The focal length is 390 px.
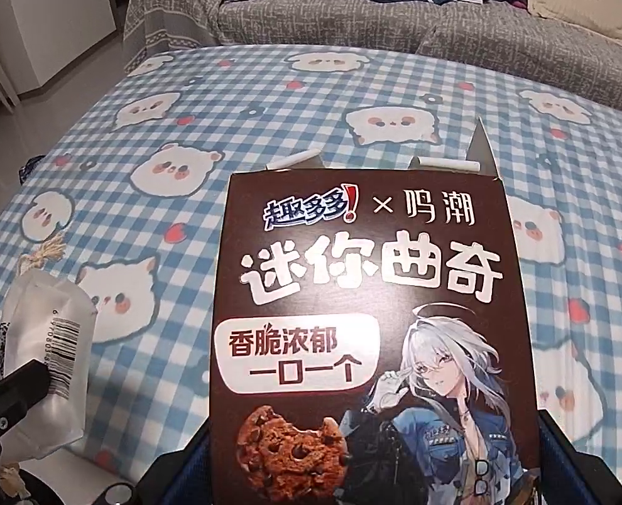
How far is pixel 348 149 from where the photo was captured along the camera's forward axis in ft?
1.236

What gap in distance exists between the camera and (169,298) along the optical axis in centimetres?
28.6

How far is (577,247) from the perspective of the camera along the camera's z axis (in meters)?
0.283

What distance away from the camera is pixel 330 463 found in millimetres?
84

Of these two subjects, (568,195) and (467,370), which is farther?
(568,195)

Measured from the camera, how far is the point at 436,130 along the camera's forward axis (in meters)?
0.391

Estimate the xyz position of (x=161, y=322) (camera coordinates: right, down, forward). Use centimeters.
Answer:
(-11.4, 4.8, 27.4)

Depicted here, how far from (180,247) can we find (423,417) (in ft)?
0.897

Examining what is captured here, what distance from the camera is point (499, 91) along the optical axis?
454 millimetres

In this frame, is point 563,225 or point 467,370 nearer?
point 467,370

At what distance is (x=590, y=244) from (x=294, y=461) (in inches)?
13.02

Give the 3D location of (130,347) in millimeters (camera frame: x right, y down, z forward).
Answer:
(-138, 65, 263)

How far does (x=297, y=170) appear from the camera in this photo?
123 mm

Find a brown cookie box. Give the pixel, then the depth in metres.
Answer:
[374, 393], 0.090 metres

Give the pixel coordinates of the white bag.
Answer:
[47,355]

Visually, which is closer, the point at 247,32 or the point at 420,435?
the point at 420,435

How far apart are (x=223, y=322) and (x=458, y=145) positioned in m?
0.348

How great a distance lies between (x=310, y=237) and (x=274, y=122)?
1.125 feet

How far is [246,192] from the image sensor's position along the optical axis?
0.397 feet
